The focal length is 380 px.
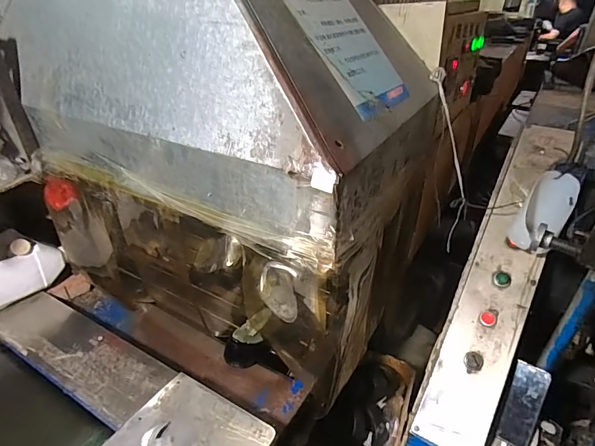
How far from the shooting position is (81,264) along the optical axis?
1.01 meters

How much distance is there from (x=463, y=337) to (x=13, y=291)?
3.303 feet

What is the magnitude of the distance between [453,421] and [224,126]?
69.4cm

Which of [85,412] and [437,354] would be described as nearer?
[85,412]

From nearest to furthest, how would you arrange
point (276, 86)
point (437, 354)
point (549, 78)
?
point (276, 86)
point (437, 354)
point (549, 78)

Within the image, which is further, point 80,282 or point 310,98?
point 80,282

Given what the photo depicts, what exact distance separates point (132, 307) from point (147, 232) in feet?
0.84

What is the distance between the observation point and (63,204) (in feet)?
2.89

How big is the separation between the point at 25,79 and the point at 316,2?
0.59 meters

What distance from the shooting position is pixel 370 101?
601 millimetres

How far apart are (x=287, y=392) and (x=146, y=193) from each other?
0.47 meters

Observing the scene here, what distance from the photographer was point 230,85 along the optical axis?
53.5 centimetres

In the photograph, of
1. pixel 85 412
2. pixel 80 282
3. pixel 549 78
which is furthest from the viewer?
pixel 549 78

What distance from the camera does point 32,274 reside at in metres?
0.91

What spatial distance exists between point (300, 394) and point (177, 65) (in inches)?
24.89

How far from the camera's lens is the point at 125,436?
61.4 cm

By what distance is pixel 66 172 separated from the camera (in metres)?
0.82

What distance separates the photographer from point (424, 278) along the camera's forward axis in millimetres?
1532

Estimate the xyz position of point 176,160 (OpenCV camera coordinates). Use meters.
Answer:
(-0.197, -0.103, 0.627)

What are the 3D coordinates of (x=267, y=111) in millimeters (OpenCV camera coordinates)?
(-40, -150, 515)

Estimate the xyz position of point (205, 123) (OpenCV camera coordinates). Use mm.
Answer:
(-136, -147, 565)

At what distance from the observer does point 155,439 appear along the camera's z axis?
0.60 meters

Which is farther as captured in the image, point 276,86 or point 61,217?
point 61,217
